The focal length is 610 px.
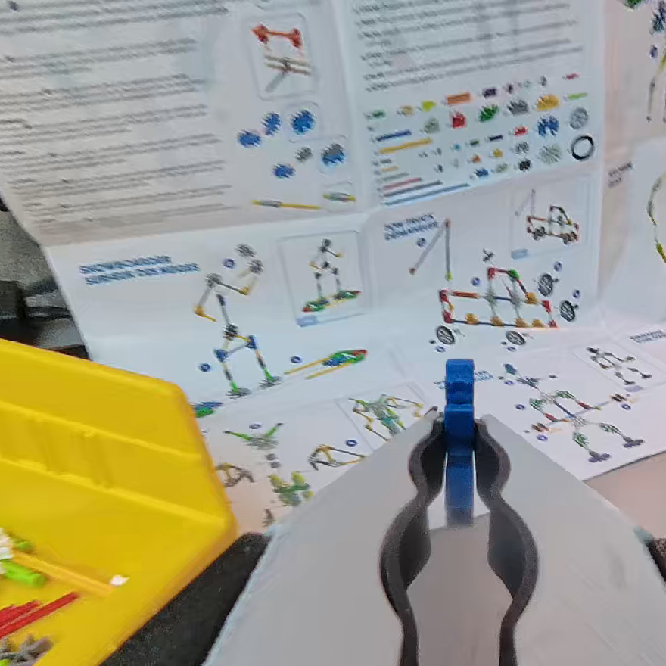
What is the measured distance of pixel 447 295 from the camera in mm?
477

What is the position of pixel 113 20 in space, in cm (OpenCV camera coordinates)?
(-9.1, -13.2, 34.9)

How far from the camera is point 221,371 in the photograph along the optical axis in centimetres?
43.5

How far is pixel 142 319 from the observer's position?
437 mm

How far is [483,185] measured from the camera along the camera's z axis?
443 millimetres

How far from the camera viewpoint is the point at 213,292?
1.445 feet

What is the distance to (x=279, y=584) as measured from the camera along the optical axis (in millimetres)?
85

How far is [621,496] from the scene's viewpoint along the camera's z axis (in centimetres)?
30.3

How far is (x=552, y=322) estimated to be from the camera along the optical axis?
493mm

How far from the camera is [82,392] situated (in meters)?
0.25
